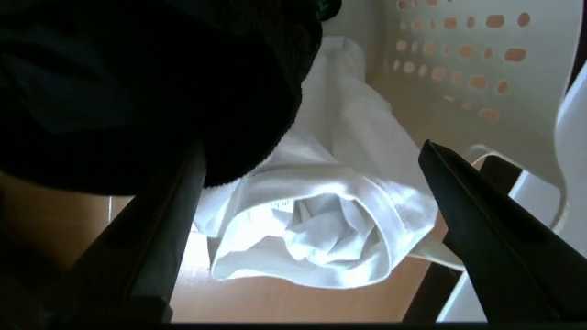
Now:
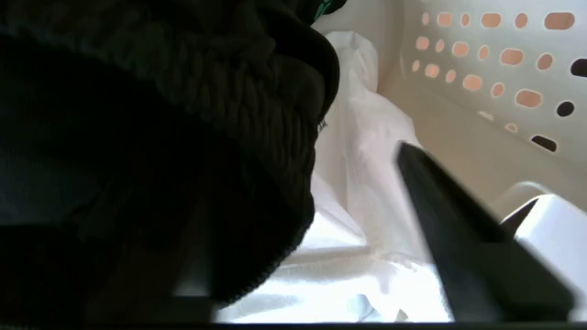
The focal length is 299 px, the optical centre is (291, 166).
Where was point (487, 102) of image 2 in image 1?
[449, 88]
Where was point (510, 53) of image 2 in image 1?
[465, 49]
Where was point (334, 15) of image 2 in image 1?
[328, 22]
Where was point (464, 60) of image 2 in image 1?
[432, 57]
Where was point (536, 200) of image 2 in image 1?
[484, 157]
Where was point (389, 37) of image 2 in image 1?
[374, 41]
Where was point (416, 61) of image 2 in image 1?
[397, 61]
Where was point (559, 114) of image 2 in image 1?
[499, 91]
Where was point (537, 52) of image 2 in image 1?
[483, 47]
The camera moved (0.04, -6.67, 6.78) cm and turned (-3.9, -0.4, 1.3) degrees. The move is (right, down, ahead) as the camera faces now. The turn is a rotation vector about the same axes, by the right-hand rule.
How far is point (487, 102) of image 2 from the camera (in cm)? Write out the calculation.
In image 1: (449, 88)
Lens distortion: small
With the camera's turn undone = (449, 88) rotated by (3.9, 0.4, -1.3) degrees = (453, 62)
Shift in y = 62 − 102 = -40 px
Pixels from centre = 62 − 166 = -104 px
Depth = (focal length × move down − pixels from centre × move ahead) / shift = (299 × (-6.67) − (-104) × 6.78) / (-40) = (-1994.33 − (-705.12)) / (-40) = -1289.21 / (-40) = 32.2 cm
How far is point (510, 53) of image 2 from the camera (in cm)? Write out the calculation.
In image 1: (465, 49)
Lens distortion: small
With the camera's turn undone = (465, 49) rotated by (3.9, 0.4, -1.3) degrees = (470, 20)
Shift in x = 470 − 510 = -40 px
Pixels from centre = 470 − 291 = 179 px
Depth = (focal length × move right − pixels from centre × move ahead) / shift = (299 × 0.04 − 179 × 6.78) / (-40) = (11.96 − 1213.62) / (-40) = -1201.66 / (-40) = 30.0 cm
